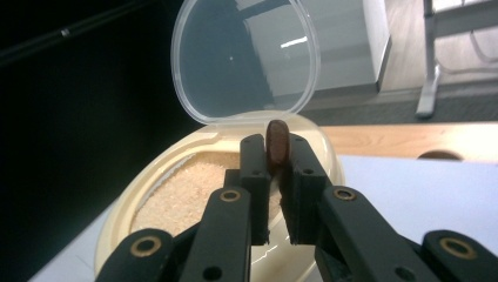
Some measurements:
Lengthwise, the spoon comes in at around 2.0 centimetres.
In terms of distance to the camera, between the container and the spoon the larger belongs to the container.
